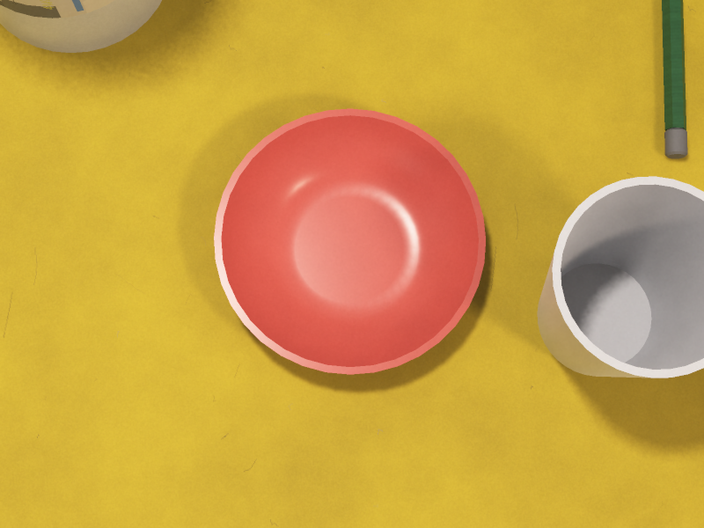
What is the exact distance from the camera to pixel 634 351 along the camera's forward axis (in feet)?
1.767

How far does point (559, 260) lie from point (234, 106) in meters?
0.178

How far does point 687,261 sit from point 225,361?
0.635 feet

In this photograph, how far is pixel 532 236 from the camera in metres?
0.551

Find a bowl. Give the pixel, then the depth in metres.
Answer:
(349, 241), 0.544 metres

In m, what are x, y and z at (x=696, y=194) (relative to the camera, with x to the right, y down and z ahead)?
(0.124, -0.025, 0.459)

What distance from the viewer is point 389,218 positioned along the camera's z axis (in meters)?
0.547

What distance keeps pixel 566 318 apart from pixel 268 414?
0.478ft

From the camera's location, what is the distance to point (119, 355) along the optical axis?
0.536 meters

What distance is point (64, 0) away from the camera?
506mm

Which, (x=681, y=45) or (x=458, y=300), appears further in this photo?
(x=681, y=45)

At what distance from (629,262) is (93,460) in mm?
239

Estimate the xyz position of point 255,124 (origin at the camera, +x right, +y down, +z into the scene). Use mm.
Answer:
(-42, -61, 558)

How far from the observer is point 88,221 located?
1.794ft

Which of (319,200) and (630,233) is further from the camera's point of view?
(319,200)

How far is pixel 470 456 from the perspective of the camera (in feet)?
1.745

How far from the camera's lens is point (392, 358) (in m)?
0.515
